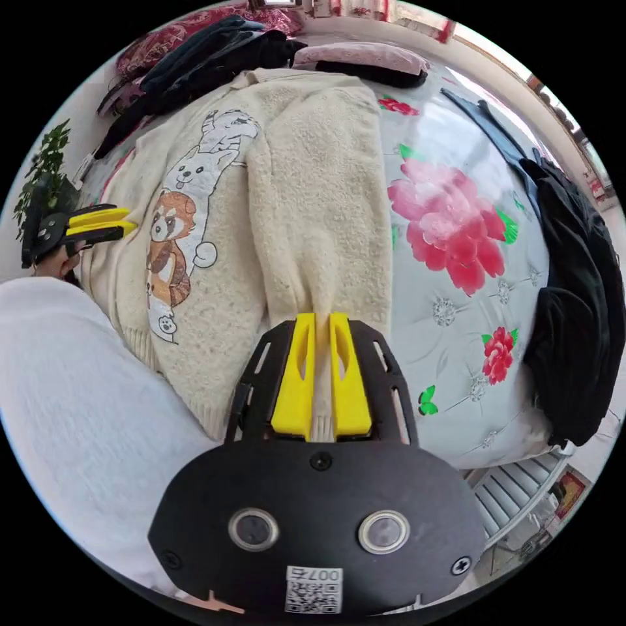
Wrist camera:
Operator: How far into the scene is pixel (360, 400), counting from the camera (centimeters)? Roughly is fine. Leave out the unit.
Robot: 7
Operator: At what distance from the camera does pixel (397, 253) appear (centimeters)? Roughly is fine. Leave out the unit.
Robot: 17
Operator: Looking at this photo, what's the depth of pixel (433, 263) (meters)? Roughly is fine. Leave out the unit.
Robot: 0.17
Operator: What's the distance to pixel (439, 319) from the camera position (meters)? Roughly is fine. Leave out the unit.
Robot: 0.17
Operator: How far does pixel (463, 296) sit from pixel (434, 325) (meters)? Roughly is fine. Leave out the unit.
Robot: 0.06
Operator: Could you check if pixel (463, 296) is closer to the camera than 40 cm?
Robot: yes
